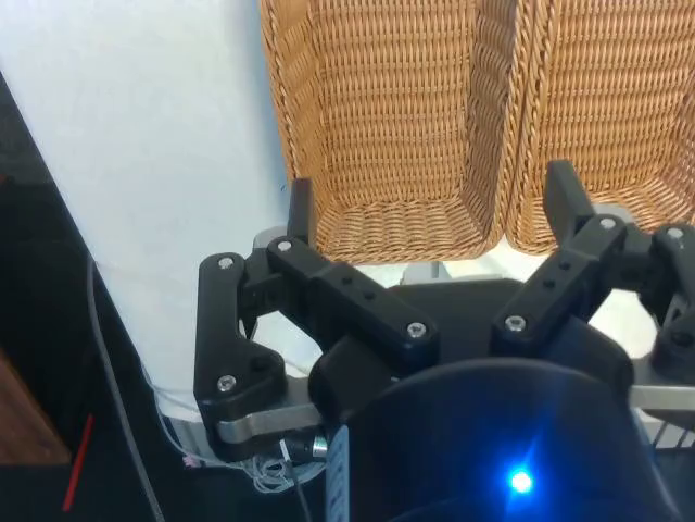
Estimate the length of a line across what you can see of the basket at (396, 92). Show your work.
Actual size ≈ 19.7 cm
Opposite edges: (279, 131), (518, 131)
Apparent size = 518 - 279 = 239 px
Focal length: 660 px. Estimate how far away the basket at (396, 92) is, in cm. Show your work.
Depth = focal length · actual size / apparent size = 660 · 19.7 / 239 = 54.4 cm
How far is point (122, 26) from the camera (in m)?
0.547
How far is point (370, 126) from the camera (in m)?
0.605
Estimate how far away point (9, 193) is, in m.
1.613
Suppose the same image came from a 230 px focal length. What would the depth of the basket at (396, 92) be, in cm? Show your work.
Depth = focal length · actual size / apparent size = 230 · 19.7 / 239 = 19.0 cm
